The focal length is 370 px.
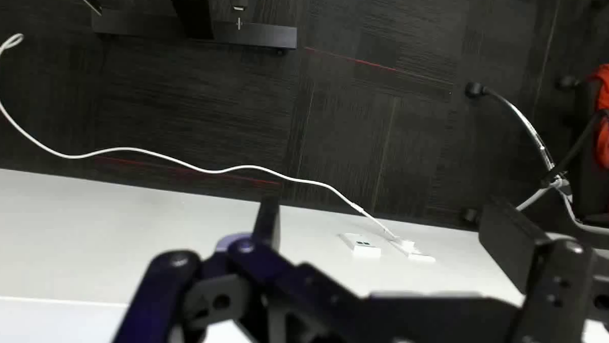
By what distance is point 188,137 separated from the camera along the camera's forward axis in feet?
4.225

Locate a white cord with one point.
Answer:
[209, 171]

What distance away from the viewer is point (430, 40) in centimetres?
142.0

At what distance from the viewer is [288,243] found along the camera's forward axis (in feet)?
2.931

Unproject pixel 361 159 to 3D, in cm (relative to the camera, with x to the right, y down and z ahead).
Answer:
(21.9, -4.6, 141.7)

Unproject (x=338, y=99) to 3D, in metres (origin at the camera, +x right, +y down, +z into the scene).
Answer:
(0.126, -0.264, 1.371)

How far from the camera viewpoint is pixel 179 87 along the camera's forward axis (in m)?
1.263

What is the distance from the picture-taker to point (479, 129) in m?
1.511

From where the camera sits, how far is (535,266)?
0.403ft

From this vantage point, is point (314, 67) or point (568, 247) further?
point (314, 67)

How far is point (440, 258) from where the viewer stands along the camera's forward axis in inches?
39.88

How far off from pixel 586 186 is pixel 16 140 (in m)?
1.864

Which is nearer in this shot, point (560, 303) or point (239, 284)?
point (560, 303)

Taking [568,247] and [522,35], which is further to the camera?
[522,35]

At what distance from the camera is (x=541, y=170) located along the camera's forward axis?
160.8 cm

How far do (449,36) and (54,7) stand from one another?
1.366 metres

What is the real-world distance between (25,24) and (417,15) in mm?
1316

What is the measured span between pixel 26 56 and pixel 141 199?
602 mm
